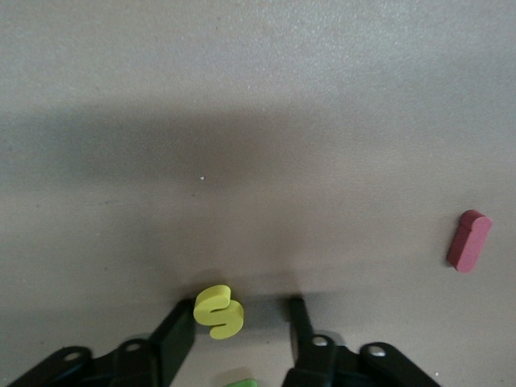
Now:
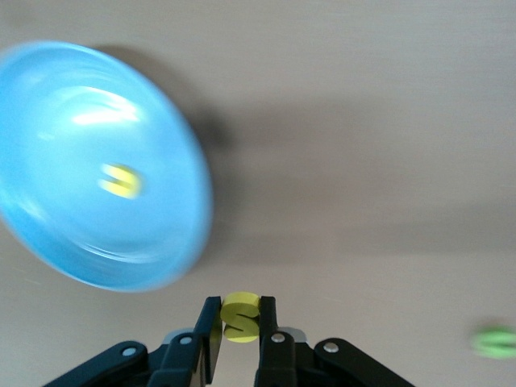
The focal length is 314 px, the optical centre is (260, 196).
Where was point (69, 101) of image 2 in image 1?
out of view
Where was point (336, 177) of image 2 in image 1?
out of view
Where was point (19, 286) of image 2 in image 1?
out of view
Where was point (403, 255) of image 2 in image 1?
[77, 295]
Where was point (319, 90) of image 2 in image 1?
out of view
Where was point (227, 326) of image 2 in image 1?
on the gripper
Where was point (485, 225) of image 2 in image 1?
[178, 242]
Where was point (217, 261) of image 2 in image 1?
out of view
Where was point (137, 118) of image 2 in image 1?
out of view
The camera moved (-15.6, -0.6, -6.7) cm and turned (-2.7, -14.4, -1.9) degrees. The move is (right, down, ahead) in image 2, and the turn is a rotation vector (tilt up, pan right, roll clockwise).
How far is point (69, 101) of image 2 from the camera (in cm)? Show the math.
Match in image 1: out of view, so can't triangulate
Estimated depth ~ 23.7 cm
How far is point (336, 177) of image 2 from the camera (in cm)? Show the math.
Match in image 1: out of view, so can't triangulate
Estimated depth ~ 22.2 cm
